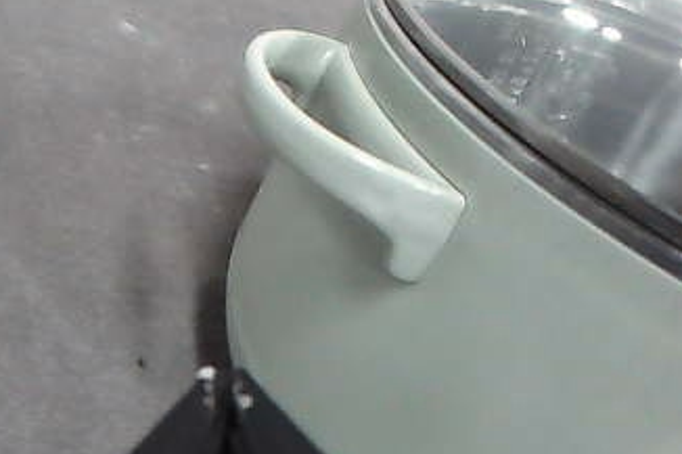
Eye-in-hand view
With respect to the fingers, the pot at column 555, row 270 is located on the right.
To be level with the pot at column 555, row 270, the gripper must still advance 2.7 in.
